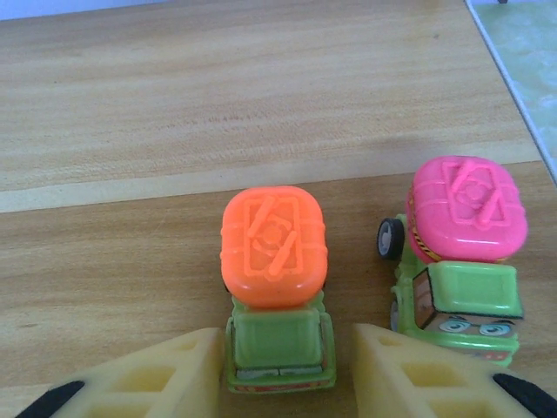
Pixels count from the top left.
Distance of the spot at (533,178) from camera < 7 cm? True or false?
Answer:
false
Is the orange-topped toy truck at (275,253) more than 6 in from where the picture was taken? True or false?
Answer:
false
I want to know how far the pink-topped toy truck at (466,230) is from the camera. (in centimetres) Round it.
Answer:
8 cm
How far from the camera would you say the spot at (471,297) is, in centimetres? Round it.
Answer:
8 cm
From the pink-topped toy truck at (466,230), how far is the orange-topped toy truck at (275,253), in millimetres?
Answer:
44 mm
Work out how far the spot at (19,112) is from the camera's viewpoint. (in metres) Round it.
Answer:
0.15 m
